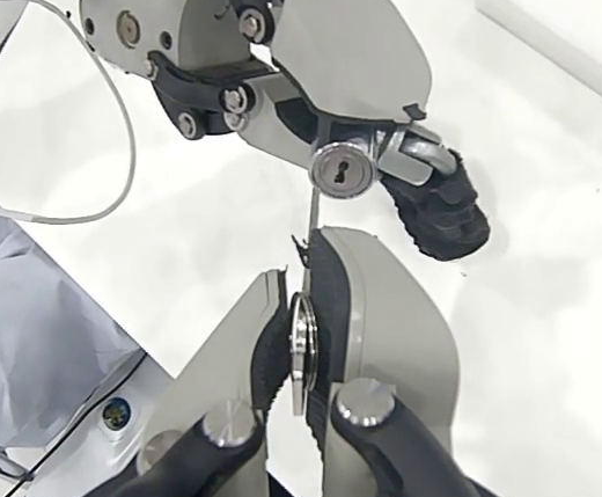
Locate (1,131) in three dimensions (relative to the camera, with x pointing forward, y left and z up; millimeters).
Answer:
(613, 331, 128)

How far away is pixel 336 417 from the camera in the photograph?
84mm

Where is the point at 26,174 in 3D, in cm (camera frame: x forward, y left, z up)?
(59.5, 29.5, 7.8)

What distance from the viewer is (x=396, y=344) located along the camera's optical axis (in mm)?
96

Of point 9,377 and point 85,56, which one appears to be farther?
point 9,377

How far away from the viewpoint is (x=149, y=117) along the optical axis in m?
0.55

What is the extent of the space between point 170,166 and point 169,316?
0.470 feet

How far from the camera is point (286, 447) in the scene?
469 millimetres

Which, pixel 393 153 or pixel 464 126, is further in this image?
pixel 464 126

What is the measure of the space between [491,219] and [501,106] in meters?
0.09

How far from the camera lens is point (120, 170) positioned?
55.3cm

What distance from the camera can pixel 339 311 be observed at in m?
0.10

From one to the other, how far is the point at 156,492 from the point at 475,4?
0.47 m

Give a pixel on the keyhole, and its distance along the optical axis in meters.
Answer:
(342,175), 0.164 meters

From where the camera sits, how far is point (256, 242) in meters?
0.50

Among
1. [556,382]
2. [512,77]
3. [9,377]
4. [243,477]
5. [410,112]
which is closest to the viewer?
[243,477]

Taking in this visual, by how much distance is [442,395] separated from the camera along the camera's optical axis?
0.315ft

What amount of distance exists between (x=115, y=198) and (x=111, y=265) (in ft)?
0.22
